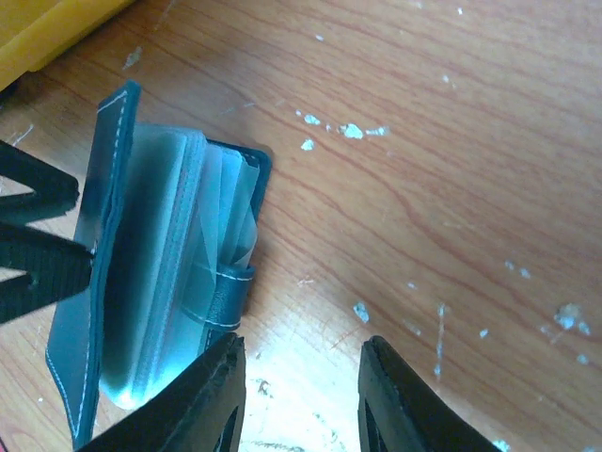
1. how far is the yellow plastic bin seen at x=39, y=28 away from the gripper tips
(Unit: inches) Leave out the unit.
6.3
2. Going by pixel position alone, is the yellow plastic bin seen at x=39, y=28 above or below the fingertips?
above
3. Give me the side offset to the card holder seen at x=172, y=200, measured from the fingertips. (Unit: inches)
1.6 to the left
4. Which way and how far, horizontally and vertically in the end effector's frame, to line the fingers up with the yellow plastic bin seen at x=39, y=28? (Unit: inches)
4.2 to the left, then 2.9 up
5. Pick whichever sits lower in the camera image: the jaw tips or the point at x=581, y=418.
the point at x=581, y=418
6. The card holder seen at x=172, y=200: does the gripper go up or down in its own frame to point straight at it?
up
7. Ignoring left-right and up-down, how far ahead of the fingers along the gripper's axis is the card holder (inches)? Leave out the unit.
1.3
